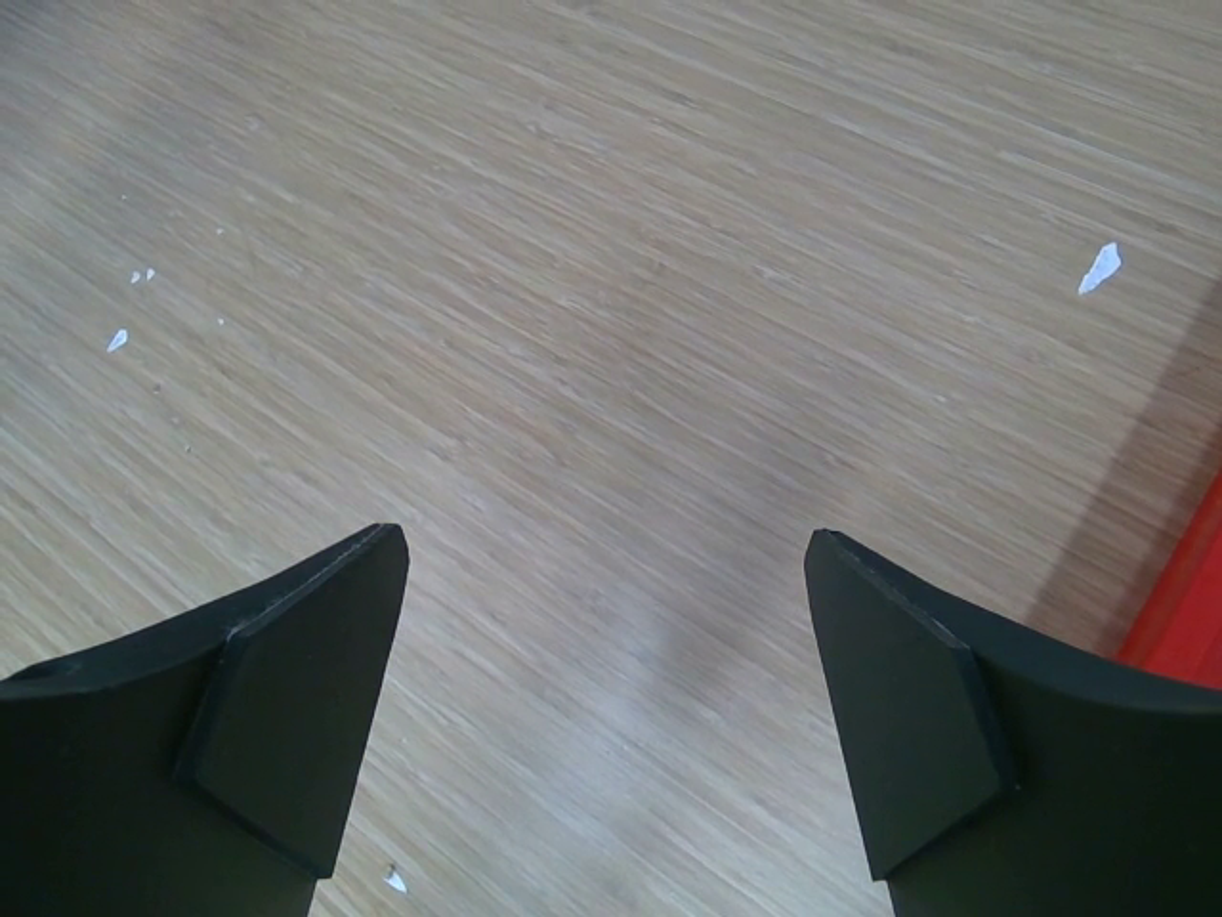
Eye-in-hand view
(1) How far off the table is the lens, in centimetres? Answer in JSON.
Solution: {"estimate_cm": 35.3}
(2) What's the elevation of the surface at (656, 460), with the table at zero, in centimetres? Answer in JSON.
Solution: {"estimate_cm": 0.0}
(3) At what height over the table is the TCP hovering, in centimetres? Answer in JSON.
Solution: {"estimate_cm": 20.7}
